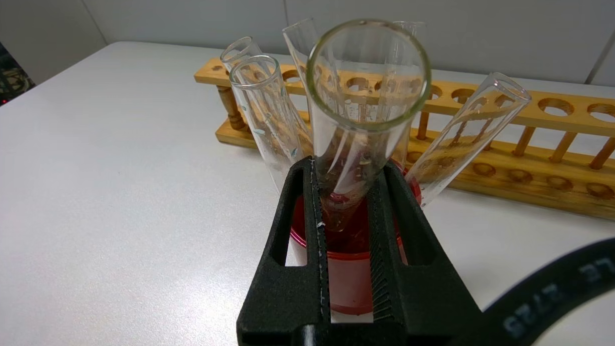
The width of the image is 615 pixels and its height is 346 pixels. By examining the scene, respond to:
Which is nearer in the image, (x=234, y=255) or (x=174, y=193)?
(x=234, y=255)

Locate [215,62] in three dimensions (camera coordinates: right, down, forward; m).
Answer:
(-0.093, -0.112, 0.335)

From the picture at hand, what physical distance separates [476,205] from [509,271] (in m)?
0.063

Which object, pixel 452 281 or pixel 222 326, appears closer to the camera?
pixel 452 281

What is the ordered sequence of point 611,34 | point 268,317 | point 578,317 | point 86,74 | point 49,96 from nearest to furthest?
1. point 268,317
2. point 578,317
3. point 611,34
4. point 49,96
5. point 86,74

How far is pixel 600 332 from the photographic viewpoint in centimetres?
20.0

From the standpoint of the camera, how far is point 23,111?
49.5 centimetres

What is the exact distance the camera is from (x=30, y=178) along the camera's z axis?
1.225 feet

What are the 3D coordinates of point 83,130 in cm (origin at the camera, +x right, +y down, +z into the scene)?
(-29.7, -5.6, 43.9)

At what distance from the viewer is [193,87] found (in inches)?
19.50

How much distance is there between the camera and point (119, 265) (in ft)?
0.902

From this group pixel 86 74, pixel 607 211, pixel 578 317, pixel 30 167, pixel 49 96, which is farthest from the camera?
pixel 86 74

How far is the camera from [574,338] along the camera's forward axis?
19.9 centimetres

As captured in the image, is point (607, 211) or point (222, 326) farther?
point (607, 211)

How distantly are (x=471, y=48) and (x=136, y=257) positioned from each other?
0.448 metres

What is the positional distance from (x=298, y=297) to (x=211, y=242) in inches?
8.02

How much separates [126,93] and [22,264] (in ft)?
0.981

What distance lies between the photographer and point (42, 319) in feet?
0.806

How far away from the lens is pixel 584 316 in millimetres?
207

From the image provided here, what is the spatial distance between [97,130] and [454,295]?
47.8 centimetres

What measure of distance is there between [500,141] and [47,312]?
0.427 m

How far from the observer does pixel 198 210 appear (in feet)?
1.026

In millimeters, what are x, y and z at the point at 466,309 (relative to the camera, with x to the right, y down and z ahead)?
(45, 38, 89)
